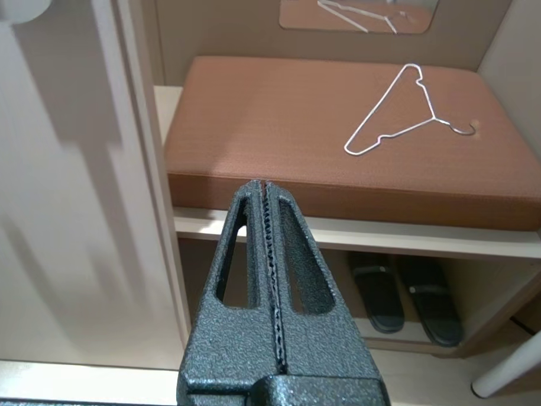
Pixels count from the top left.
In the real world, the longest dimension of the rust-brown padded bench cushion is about 68 cm.
